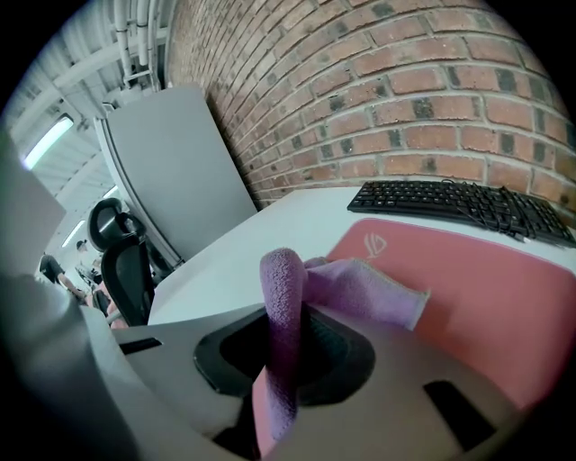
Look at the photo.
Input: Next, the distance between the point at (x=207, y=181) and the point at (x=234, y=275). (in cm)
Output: 57.9 centimetres
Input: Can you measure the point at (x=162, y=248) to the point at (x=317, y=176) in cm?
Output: 72.0 centimetres
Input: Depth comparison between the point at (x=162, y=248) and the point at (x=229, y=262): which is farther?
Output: the point at (x=162, y=248)
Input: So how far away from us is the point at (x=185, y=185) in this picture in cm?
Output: 52.2 centimetres
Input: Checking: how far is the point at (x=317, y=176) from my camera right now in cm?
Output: 43.4 centimetres
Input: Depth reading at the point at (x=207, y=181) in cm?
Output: 58.4 centimetres
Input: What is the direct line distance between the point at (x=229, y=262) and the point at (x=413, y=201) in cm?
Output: 35.1 centimetres
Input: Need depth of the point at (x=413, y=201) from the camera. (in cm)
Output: 17.0 centimetres
